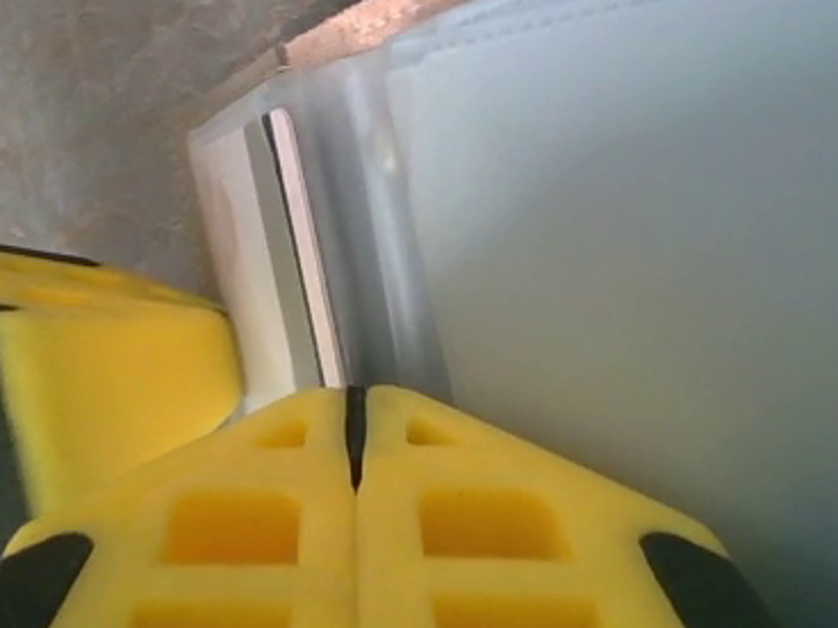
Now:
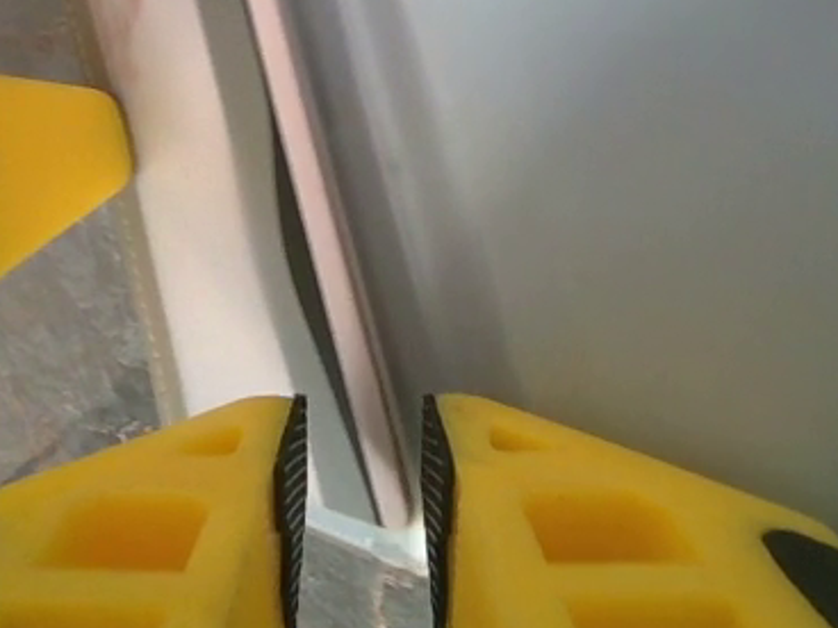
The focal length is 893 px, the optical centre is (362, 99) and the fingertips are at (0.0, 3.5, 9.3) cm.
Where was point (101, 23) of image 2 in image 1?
[213, 241]
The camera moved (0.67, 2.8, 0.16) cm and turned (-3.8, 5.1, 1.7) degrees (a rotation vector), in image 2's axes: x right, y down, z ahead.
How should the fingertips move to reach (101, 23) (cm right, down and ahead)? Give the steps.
Match in image 1: (213, 241)
Lens distortion: small
Corrected for the turn = (213, 241) rotated by (3.8, -5.1, -1.7) degrees = (135, 188)
Disparity in y = 188 - 23 = 165 px
Pixels from centre = 188 - 99 = 89 px
Depth = (focal length · move down - pixels from centre · move ahead) / disparity = (893 · 2.8 - 89 · 0.16) / 165 = (2500.4 - 14.24) / 165 = 2486.16 / 165 = 15.1 cm
Right of the camera = (x - centre x) · depth / focal length = (101 - 362) · 15.1 / 893 = -4.4 cm
Down from the camera = (y - centre y) · depth / focal length = (23 - 99) · 15.1 / 893 = -1.3 cm
From the fingertips = (right, down, depth) - fingertips = (-4.4, -1.3, 15.1) - (0.0, 3.5, 9.3) = (-4.4, -4.8, 5.8) cm
Would the fingertips close on that exact spot? no
